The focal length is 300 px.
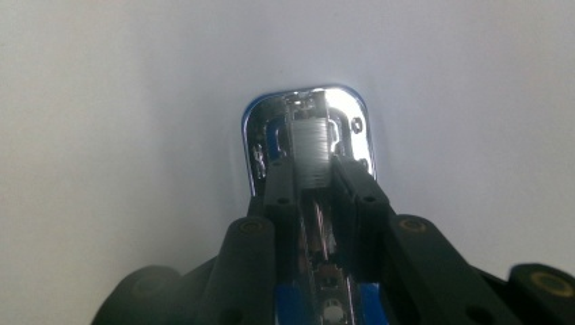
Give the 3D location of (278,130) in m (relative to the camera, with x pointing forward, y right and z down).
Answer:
(0.123, -0.003, -0.013)

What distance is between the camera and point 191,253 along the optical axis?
0.147m

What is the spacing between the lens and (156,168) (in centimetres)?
14.5

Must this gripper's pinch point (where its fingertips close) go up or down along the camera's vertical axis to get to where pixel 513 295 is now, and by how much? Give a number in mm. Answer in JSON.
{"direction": "down", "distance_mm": 19}

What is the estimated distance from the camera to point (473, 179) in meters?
0.140

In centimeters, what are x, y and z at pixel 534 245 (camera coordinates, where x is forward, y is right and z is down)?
(14.0, 11.9, 4.0)

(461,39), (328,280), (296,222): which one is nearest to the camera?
(296,222)

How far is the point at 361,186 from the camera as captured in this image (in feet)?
0.263

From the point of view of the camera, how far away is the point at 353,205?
7.5 centimetres

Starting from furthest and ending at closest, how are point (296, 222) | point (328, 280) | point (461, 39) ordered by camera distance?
point (461, 39), point (328, 280), point (296, 222)

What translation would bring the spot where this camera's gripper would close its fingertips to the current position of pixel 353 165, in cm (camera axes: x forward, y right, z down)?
(-2.2, 1.1, -0.5)

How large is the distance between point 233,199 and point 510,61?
0.478 ft

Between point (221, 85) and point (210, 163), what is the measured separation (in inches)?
1.49

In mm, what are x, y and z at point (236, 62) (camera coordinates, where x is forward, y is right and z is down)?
(141, -24, -48)

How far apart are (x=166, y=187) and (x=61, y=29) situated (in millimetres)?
93

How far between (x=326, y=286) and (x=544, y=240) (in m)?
0.120

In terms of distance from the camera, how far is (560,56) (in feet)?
0.443

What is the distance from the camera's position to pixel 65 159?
0.481 ft

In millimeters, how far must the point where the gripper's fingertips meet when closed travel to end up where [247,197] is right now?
44

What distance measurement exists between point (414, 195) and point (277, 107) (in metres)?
0.078

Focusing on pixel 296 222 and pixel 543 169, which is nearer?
pixel 296 222

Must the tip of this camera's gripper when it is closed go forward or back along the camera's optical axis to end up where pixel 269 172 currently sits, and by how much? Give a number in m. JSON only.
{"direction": "back", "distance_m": 0.023}

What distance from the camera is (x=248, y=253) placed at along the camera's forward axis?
0.060 m

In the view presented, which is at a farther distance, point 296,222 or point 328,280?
point 328,280

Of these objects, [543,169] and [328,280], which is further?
[543,169]

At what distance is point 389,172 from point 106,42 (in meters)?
0.152

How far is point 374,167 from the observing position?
5.48 inches
